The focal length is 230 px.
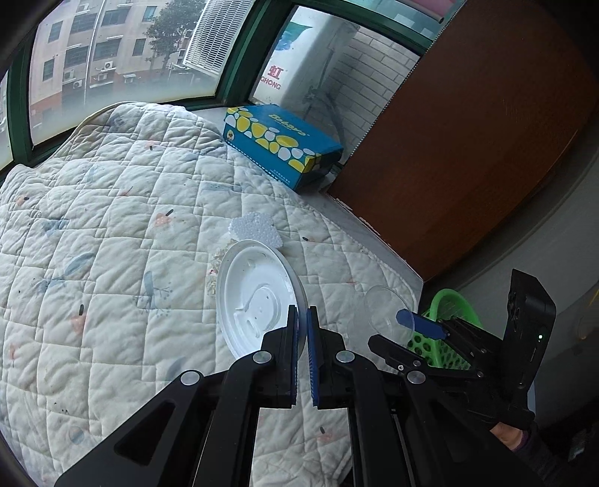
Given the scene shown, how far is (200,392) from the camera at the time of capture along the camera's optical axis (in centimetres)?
6.0

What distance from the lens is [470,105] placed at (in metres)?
0.24

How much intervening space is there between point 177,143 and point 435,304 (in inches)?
22.34

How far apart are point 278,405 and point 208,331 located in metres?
0.19

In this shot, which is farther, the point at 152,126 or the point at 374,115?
the point at 374,115

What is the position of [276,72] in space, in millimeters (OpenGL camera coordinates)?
(-92, 732, -708)

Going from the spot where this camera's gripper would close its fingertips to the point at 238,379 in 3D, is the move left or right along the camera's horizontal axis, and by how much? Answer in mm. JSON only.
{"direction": "left", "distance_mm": 19}

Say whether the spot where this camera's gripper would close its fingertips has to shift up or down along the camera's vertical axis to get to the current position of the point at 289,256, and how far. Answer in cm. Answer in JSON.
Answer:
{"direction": "up", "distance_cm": 3.2}

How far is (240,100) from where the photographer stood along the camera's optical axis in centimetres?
61.3

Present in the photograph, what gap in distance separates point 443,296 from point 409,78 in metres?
0.40

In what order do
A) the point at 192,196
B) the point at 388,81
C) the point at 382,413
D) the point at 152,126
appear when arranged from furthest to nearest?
the point at 388,81 → the point at 152,126 → the point at 192,196 → the point at 382,413

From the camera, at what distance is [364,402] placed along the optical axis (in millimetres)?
55

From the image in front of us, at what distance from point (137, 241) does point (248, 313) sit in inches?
7.47

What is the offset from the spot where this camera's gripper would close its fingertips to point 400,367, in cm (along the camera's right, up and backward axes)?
(8.2, -5.6, -2.7)

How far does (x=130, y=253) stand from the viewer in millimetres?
231

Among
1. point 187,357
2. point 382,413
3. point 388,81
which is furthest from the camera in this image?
point 388,81

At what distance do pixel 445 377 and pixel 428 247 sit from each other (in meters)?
0.36

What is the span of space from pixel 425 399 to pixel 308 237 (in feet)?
1.09

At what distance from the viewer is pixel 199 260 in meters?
0.27

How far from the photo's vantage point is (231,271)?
0.19m

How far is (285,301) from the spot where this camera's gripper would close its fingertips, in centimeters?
2.8

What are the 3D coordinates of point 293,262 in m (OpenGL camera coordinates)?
(-0.008, -0.010, -0.334)

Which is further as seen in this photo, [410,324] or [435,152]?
[435,152]

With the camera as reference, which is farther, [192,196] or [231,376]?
[192,196]

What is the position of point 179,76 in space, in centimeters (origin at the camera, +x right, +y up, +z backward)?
(-32.2, 48.1, -42.0)

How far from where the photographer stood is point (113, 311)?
7.31 inches

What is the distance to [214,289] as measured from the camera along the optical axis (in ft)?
0.85
